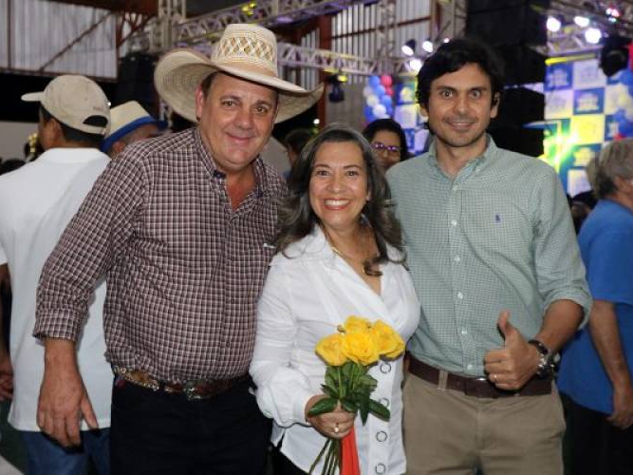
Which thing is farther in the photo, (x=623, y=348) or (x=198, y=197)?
(x=623, y=348)

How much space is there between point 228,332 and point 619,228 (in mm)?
1832

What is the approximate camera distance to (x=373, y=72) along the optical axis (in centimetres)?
1514

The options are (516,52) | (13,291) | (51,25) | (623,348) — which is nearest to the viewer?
(13,291)

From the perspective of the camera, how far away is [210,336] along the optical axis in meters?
2.10

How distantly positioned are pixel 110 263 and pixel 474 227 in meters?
1.17

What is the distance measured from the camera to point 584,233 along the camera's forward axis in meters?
3.23

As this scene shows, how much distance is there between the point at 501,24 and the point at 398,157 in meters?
2.34

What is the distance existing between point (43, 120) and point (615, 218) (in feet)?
7.97

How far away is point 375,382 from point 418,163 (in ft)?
3.11

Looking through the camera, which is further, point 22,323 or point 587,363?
point 587,363

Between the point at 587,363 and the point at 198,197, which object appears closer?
the point at 198,197

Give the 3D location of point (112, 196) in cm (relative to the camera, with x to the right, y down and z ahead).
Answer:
(-60, -12, 204)

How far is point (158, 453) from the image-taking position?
214 cm

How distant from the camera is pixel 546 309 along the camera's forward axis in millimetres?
2261

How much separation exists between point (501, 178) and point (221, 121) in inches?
37.0

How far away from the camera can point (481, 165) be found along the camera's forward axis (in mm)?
2341

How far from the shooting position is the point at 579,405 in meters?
3.28

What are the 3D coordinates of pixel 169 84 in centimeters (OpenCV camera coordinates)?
(-54, -56, 255)

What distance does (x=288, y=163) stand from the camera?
5.20 meters

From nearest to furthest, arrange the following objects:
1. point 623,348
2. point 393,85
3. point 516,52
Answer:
point 623,348 < point 516,52 < point 393,85

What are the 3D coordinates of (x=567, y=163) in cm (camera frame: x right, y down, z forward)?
(447, -131, 1235)

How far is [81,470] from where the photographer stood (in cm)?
260
